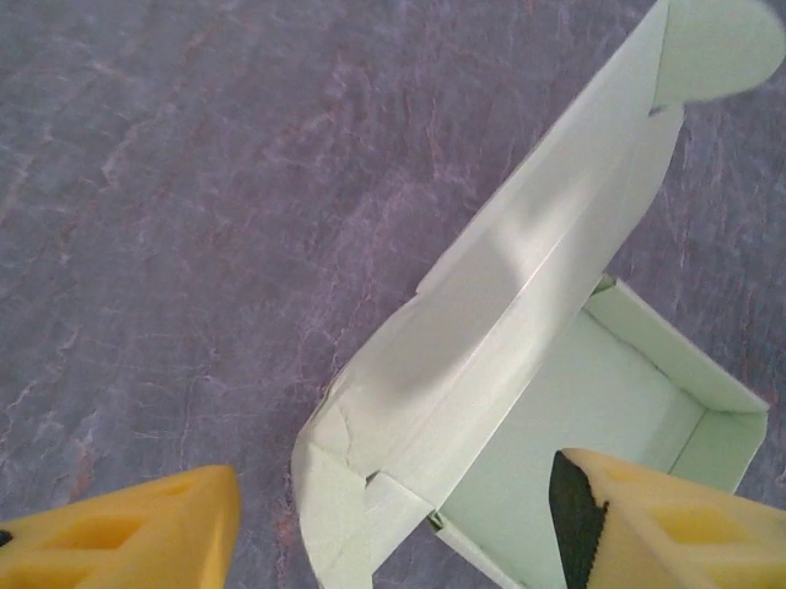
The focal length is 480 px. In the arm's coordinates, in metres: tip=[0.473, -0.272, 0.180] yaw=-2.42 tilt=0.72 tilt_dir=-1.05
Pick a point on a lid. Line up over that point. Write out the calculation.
Lid: pixel (515, 318)
Where the gripper would land: (378, 464)
Error right in the image ~ 0.046 m
Error up in the image ~ 0.041 m
Image right, in the arm's axes = (cos(yaw), sin(yaw)) = (cos(-2.42), sin(-2.42)) = (-0.751, -0.661)
Image up, in the arm's axes = (-sin(yaw), cos(yaw)) = (0.661, -0.751)
Move = error right * image right + error up * image up = 0.046 * (-0.751, -0.661) + 0.041 * (0.661, -0.751) = (-0.007, -0.061) m
New position = tip + move = (0.473, -0.272) + (-0.007, -0.061) = (0.466, -0.333) m
Distance to move = sqrt((-0.007)**2 + (-0.061)**2) = 0.061 m
Already lined up (within 0.02 m)? 0.061 >= 0.02, so no
